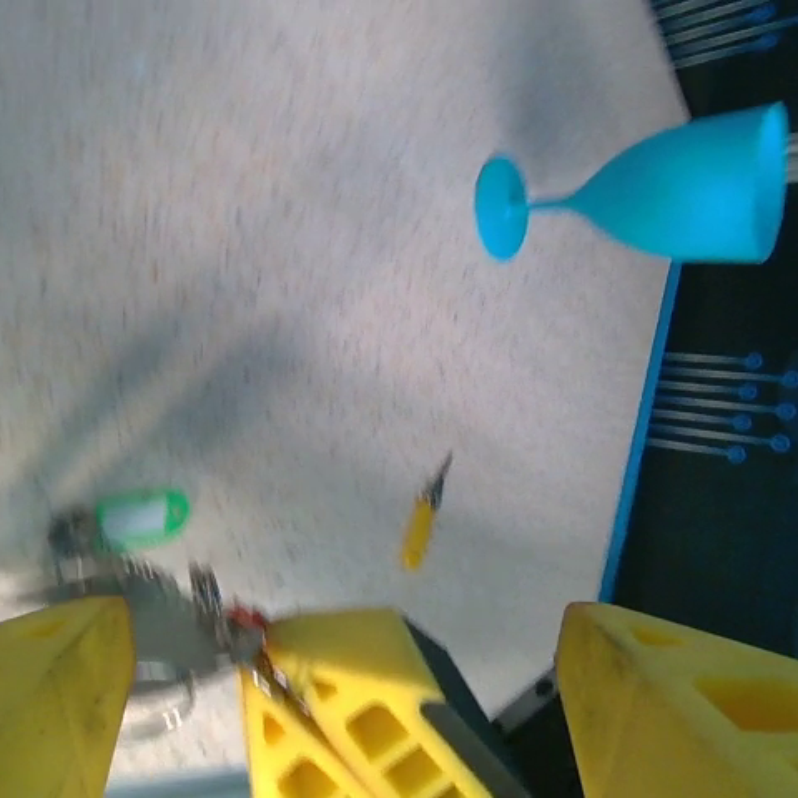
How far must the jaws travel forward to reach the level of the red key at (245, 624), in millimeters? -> About 39 mm, forward only.
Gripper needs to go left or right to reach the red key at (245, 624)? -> I'm going with left.
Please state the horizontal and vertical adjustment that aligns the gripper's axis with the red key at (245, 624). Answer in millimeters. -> The sideways and vertical offset from the gripper's axis to the red key at (245, 624) is 23 mm to the left and 39 mm down.
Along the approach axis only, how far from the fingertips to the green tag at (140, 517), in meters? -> 0.15 m ahead.
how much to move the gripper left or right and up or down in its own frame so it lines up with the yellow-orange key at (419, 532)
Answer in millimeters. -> Shift 49 mm to the right and 200 mm down.
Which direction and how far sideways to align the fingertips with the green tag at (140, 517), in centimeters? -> Looks like 9 cm to the left.
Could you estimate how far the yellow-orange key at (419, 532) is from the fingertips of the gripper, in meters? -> Approximately 0.34 m.
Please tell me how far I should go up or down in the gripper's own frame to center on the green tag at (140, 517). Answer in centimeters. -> The TCP, moving up or down in the gripper's own frame to center on the green tag at (140, 517), needs to go 10 cm down.
